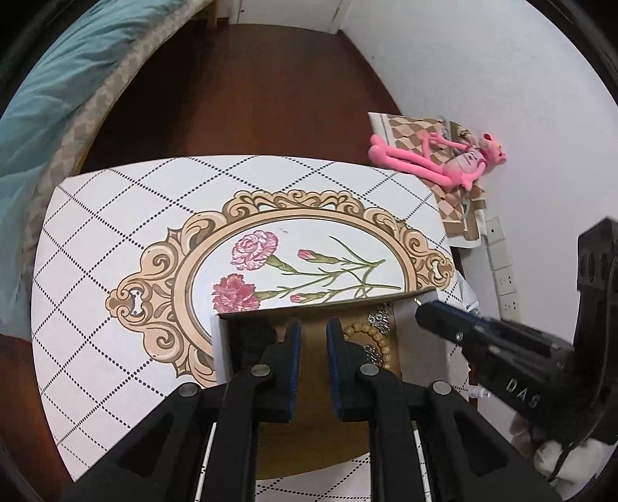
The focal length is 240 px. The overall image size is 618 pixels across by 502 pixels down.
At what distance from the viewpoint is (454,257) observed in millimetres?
817

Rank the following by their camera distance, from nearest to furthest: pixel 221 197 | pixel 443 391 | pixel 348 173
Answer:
pixel 443 391 → pixel 221 197 → pixel 348 173

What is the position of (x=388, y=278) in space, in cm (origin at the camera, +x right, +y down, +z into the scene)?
(8.7, 1.8, 25.5)

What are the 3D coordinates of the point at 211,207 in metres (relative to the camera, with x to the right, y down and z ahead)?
(-0.102, -0.055, 0.222)

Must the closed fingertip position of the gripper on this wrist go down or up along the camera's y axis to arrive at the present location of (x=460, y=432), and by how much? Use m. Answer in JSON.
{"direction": "down", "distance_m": 0.019}

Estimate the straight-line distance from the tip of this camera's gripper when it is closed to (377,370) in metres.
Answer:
0.058

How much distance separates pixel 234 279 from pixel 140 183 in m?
0.160

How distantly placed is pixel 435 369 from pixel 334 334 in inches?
5.49

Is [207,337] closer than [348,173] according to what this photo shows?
Yes

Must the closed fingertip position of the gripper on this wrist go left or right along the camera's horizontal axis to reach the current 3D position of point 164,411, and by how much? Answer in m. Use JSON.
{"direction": "left", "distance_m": 0.046}

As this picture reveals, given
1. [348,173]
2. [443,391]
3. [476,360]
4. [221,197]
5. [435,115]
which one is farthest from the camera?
[435,115]

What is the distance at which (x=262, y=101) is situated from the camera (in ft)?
2.881

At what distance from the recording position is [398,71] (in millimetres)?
920

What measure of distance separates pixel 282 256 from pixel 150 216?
0.479ft

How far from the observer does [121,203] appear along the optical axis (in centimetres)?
19.3

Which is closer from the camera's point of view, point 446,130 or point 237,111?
point 446,130

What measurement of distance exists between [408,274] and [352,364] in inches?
8.08

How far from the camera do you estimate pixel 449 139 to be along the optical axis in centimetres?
68.4

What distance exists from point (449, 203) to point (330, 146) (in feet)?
1.724

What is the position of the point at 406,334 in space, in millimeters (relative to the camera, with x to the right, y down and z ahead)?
(97, 74, 220)

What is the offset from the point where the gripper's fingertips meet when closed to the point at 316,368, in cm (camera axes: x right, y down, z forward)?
(0.6, 6.3, 7.2)

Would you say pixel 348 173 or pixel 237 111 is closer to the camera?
pixel 348 173

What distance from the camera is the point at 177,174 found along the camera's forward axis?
0.723ft

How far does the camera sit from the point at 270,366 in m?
0.086

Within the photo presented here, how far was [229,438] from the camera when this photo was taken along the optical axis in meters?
0.048

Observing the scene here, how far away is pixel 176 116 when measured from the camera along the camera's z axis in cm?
73.7

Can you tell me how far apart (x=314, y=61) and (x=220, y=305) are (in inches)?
63.27
